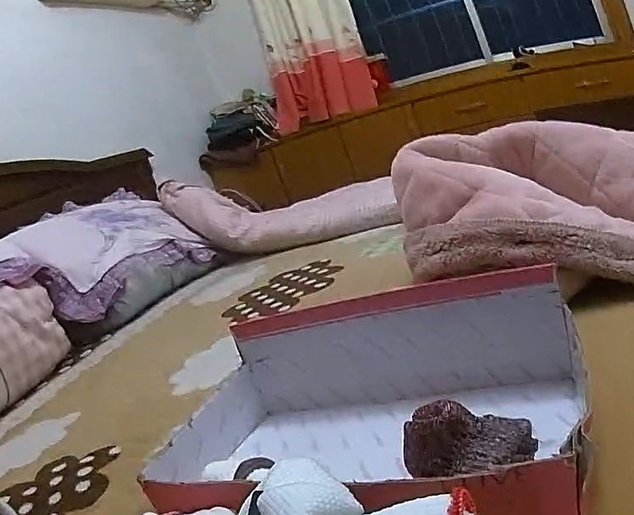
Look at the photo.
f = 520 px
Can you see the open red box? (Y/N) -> Y
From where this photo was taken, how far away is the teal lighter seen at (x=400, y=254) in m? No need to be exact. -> not visible
